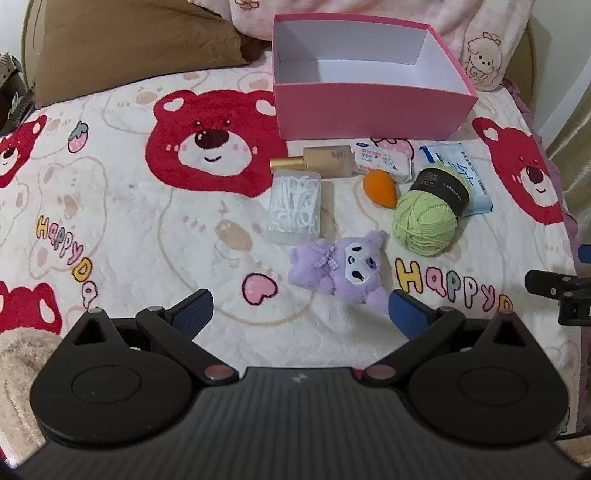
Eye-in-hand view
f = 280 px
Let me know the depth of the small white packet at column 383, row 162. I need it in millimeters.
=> 353 millimeters
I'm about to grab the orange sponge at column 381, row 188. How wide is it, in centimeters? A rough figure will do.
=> 4 centimeters
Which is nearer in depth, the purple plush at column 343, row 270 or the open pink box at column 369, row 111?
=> The purple plush
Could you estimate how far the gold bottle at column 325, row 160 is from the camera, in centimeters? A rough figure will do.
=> 35 centimeters
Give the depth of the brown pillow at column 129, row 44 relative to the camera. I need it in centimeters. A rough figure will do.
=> 38 centimeters
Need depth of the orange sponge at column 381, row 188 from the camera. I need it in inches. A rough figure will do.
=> 13 inches
